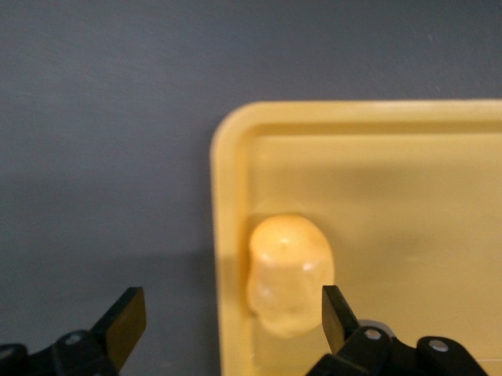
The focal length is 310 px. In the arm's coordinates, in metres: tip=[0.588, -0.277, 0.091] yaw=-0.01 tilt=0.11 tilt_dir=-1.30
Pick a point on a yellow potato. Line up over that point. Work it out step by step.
Yellow potato: at (292, 254)
Going straight down, the gripper lands at: (237, 254)
Error right in the image ≈ 0.039 m
Error up in the image ≈ 0.006 m
Image right, in the arm's axes = (cos(yaw), sin(yaw)) = (cos(-0.01), sin(-0.01)) = (1.000, -0.010)
Image up, in the arm's axes = (-sin(yaw), cos(yaw)) = (0.010, 1.000)
Move = error right * image right + error up * image up = 0.039 * (1.000, -0.010) + 0.006 * (0.010, 1.000) = (0.039, 0.006) m
New position = tip + move = (0.588, -0.277) + (0.039, 0.006) = (0.627, -0.271) m
Length of the move = sqrt(0.039^2 + 0.006^2) = 0.039 m
Lined up to begin with (within 0.02 m)? 0.039 >= 0.02, so no
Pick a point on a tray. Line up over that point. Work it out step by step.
Tray: at (398, 179)
Going straight down, the gripper lands at: (237, 254)
Error right in the image ≈ 0.131 m
Error up in the image ≈ 0.052 m
Image right, in the arm's axes = (cos(yaw), sin(yaw)) = (cos(-0.01), sin(-0.01)) = (1.000, -0.010)
Image up, in the arm's axes = (-sin(yaw), cos(yaw)) = (0.010, 1.000)
Move = error right * image right + error up * image up = 0.131 * (1.000, -0.010) + 0.052 * (0.010, 1.000) = (0.132, 0.051) m
New position = tip + move = (0.588, -0.277) + (0.132, 0.051) = (0.720, -0.226) m
Length of the move = sqrt(0.132^2 + 0.051^2) = 0.142 m
Lined up to begin with (within 0.02 m)? 0.142 >= 0.02, so no
